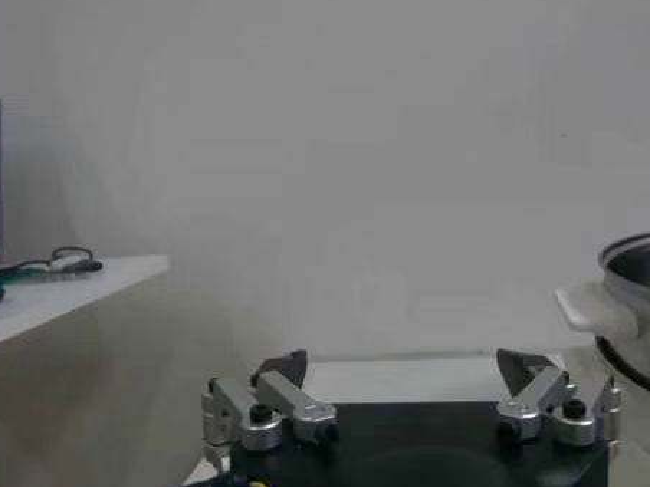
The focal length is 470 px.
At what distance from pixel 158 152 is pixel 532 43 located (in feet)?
1.948

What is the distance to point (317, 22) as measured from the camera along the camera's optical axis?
2.281ft

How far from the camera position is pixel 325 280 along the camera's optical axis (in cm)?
76.5

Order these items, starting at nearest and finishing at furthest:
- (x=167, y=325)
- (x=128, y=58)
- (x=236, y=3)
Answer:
(x=236, y=3), (x=128, y=58), (x=167, y=325)

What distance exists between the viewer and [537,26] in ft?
2.020

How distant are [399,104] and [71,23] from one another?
0.543 meters

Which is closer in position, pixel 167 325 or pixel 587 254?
pixel 587 254

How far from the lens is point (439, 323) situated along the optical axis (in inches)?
28.72

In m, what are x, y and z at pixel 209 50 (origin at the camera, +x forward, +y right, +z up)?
(0.747, -0.175, 0.295)

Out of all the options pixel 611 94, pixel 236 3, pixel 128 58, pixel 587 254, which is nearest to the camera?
pixel 611 94

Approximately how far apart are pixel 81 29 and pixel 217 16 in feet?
0.768

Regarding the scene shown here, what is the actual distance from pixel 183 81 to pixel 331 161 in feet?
0.876

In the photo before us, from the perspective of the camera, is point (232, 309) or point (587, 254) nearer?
point (587, 254)

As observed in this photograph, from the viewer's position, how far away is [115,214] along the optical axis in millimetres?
839

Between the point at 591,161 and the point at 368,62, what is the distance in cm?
34.9

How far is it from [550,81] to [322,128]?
1.091ft

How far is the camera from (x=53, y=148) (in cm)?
84.8

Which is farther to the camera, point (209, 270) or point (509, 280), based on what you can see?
point (209, 270)

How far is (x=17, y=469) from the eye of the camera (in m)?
0.994

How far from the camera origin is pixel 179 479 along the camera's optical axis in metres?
0.908

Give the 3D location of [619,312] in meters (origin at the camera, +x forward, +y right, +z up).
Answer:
(0.315, 0.210, -0.049)

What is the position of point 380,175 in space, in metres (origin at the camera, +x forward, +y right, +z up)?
(0.711, 0.085, 0.102)

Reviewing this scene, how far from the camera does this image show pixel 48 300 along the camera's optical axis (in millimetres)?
520
